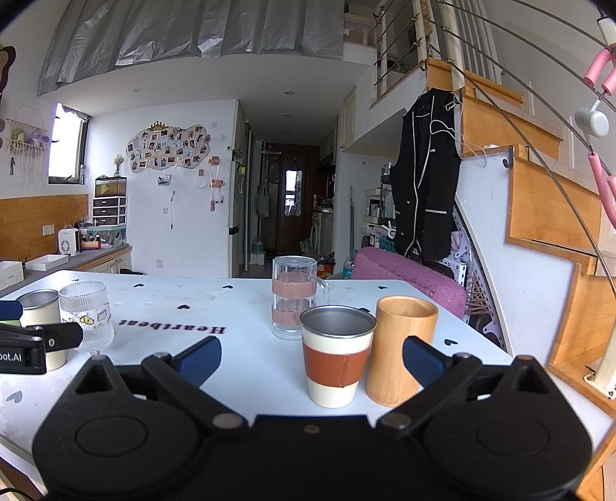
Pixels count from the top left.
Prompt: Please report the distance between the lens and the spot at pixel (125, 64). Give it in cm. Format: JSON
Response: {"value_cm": 125.1}

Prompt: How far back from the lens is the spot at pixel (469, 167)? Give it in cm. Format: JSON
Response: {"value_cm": 75.2}

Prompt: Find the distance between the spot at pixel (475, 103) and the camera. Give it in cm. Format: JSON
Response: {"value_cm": 72.3}

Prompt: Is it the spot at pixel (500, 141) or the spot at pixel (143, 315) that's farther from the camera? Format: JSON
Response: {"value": "spot at pixel (500, 141)"}

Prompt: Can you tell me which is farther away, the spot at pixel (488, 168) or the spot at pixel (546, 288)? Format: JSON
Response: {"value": "spot at pixel (488, 168)"}

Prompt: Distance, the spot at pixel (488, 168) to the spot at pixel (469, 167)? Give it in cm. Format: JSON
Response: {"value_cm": 9.2}

